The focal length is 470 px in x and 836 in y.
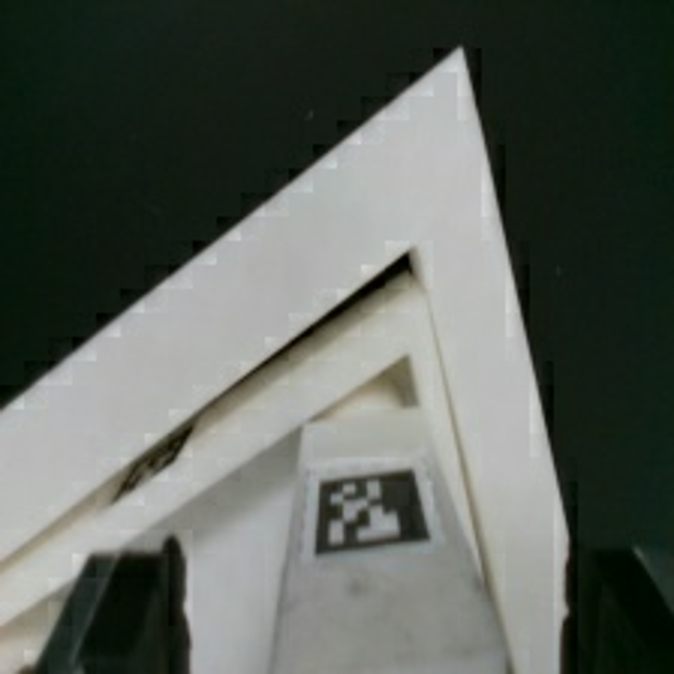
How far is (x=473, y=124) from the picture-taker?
115 mm

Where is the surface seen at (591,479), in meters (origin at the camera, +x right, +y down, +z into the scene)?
(0.079, 0.027, 0.152)

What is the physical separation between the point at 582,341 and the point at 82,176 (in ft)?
0.506

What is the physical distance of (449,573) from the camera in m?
0.073

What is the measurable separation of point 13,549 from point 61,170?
0.062m

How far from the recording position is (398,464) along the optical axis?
0.103 meters

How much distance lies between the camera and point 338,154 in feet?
0.381

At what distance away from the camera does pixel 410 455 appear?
10.5cm

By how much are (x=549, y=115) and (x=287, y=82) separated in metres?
0.077

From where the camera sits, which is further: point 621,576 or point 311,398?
point 311,398

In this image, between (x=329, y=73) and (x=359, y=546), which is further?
(x=329, y=73)

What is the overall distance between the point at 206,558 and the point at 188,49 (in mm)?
88

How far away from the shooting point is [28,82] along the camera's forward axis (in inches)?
5.54

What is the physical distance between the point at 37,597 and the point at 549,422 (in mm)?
150

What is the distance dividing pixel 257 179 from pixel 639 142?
113 millimetres

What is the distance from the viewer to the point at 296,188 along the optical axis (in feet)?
0.384

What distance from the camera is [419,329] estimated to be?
11.9 cm

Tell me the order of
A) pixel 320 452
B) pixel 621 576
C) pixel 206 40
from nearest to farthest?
pixel 621 576, pixel 320 452, pixel 206 40

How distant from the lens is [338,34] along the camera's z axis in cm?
13.8

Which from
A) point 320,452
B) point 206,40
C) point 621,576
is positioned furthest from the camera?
point 206,40

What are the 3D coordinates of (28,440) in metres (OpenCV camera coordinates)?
(-0.081, 0.016, 0.124)

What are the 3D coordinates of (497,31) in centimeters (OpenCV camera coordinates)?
(4.5, -4.9, 13.8)
